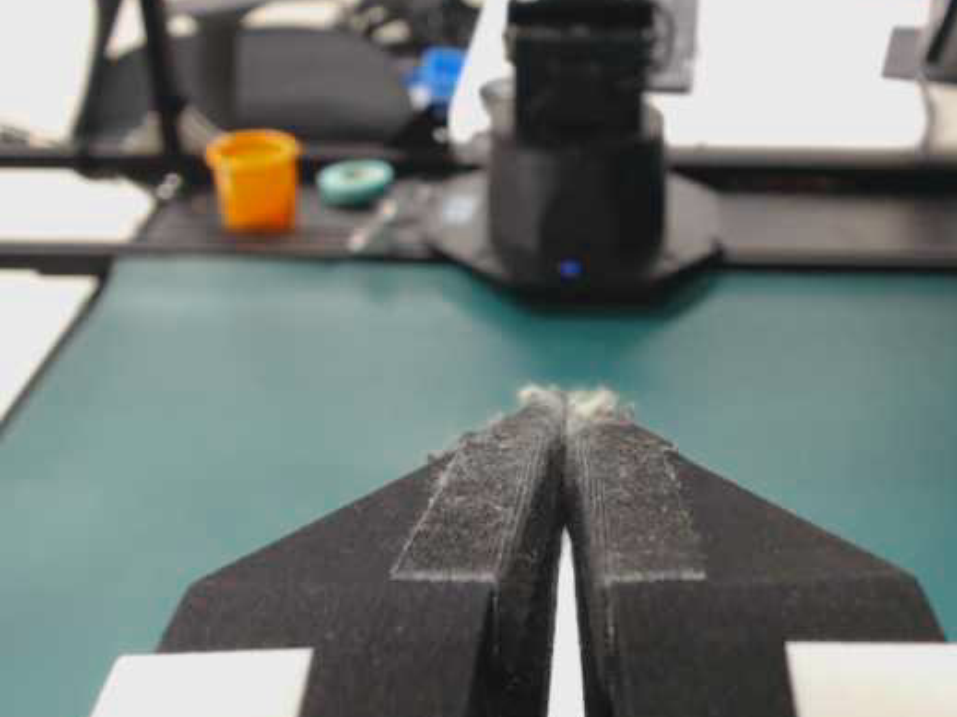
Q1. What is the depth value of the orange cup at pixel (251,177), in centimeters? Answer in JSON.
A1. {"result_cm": 85.3}

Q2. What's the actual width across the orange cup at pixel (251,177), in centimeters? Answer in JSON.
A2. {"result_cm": 6.1}

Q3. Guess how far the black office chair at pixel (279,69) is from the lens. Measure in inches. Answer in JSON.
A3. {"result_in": 76.1}

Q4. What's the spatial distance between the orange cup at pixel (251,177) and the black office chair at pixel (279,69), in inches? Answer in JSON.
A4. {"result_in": 45.9}

